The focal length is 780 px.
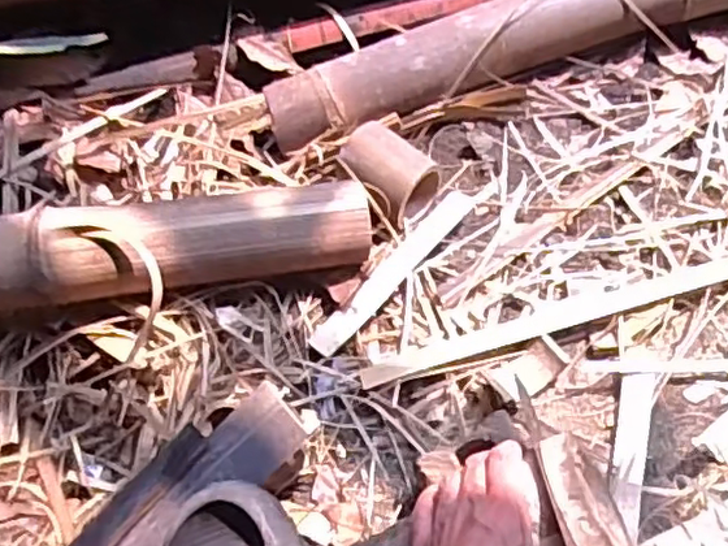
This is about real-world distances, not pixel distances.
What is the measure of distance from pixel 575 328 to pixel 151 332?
1.194 feet

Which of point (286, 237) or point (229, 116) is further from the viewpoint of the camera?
point (229, 116)

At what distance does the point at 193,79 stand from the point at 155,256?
0.294 m

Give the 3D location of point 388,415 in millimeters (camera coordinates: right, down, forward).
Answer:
(20, 118, 644)

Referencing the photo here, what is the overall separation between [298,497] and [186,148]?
0.386 meters

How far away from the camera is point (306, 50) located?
2.857 feet

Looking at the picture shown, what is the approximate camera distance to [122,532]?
0.570m

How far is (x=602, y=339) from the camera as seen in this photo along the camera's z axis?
0.651 metres

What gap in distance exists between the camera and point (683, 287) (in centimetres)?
65.4

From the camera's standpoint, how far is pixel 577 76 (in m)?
0.809

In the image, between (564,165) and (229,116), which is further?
(229,116)

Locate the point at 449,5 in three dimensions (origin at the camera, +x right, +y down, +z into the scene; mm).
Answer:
(92, -284, 848)

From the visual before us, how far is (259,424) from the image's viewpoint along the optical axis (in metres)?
0.576

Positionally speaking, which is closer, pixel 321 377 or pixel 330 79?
pixel 321 377

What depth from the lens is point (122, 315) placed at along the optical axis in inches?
28.01

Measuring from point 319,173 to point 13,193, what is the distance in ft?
0.990

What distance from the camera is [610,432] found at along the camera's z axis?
615mm

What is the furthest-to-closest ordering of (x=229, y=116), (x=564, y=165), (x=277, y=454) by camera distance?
(x=229, y=116)
(x=564, y=165)
(x=277, y=454)

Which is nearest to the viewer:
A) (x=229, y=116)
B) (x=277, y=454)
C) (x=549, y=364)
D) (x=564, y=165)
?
(x=277, y=454)

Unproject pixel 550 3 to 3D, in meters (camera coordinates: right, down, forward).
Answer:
(0.183, -0.262, 0.765)

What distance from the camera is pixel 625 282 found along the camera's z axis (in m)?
0.671

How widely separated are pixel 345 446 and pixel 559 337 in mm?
208

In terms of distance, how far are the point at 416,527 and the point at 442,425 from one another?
17.7 centimetres
